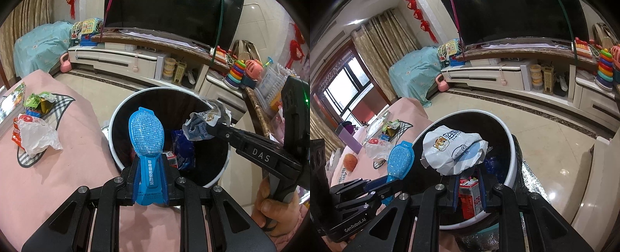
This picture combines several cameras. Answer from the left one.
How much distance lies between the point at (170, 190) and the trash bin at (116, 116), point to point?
around 145 millimeters
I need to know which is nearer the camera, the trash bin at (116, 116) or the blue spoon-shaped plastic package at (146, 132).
the blue spoon-shaped plastic package
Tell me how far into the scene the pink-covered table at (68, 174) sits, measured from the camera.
around 137 millimeters
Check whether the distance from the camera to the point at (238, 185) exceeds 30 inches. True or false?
false
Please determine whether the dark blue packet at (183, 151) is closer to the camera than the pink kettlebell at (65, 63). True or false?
true
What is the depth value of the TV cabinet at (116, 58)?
around 913 millimeters
